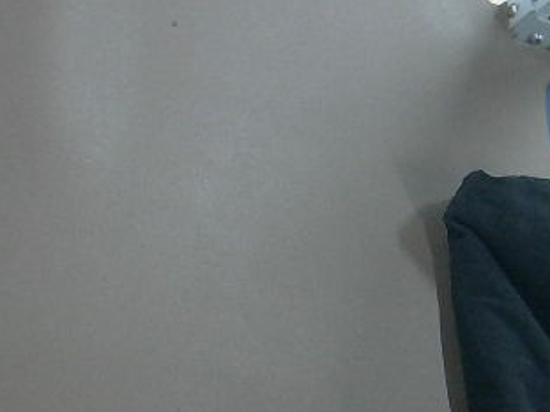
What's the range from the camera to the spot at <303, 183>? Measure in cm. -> 45.7 cm.
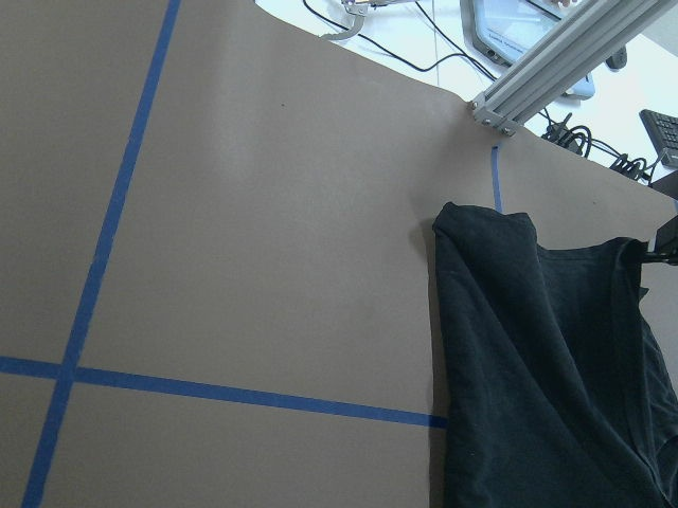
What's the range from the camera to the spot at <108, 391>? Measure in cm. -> 32.5 cm.
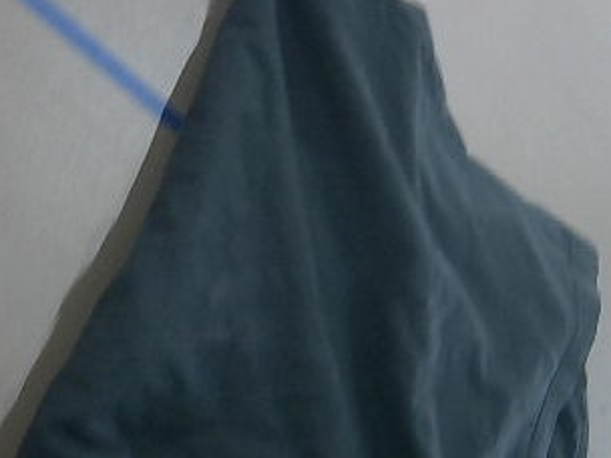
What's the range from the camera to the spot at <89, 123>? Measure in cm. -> 38.1 cm.
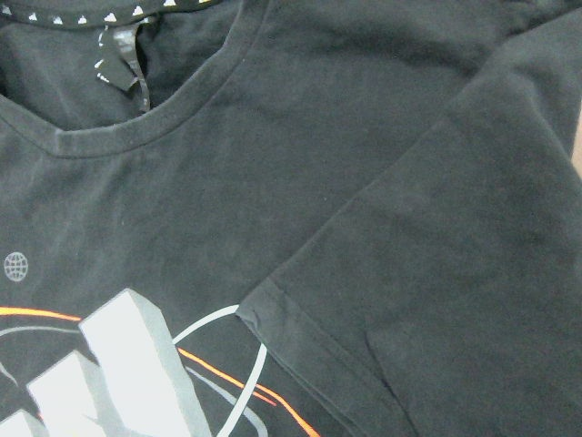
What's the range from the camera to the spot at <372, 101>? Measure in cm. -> 20.9 cm.
